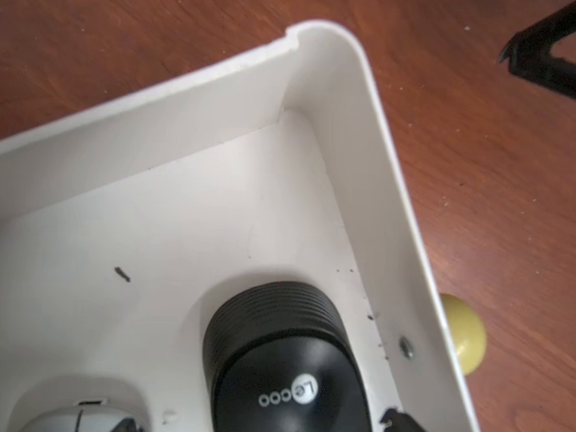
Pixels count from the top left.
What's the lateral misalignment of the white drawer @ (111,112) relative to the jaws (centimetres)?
4.1 cm to the left, approximately.
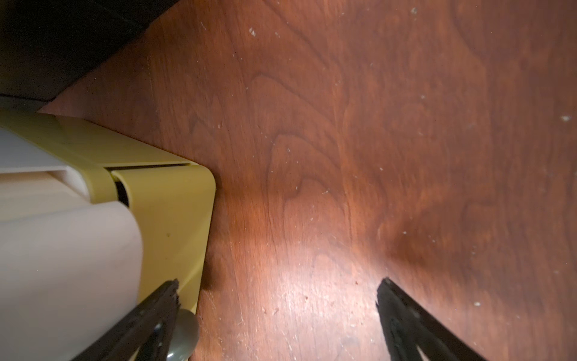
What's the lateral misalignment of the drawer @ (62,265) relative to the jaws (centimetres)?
7.1 cm to the left, approximately.
